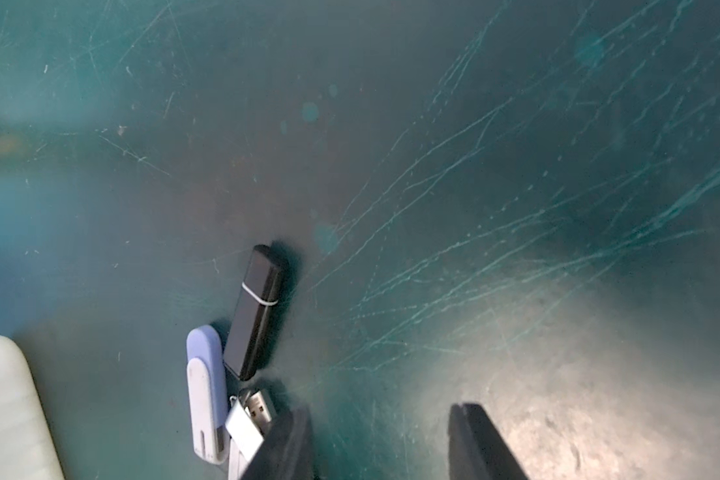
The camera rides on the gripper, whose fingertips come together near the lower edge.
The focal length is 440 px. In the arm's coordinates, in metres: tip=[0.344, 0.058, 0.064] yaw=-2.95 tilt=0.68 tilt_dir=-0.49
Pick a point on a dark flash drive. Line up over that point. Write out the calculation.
Dark flash drive: pixel (263, 281)
Spot straight below the gripper: (466, 347)
Gap right in the picture ≈ -0.084 m
Gap up in the picture ≈ 0.011 m
Picture right, in the arm's axes = (cos(yaw), sin(yaw)) = (cos(-2.95), sin(-2.95)) = (-0.982, -0.190)
Picture up, in the arm's axes = (-sin(yaw), cos(yaw)) = (0.190, -0.982)
Move = gap right · picture right + gap up · picture up = -0.084 · (-0.982, -0.190) + 0.011 · (0.190, -0.982) = (0.085, 0.005) m
Goal = tip + move = (0.344, 0.058) + (0.085, 0.005) = (0.429, 0.063) m
Distance to move = √(0.085² + 0.005²) = 0.085 m
Lined up before moving (within 0.02 m)? 0.085 ≥ 0.02, so no
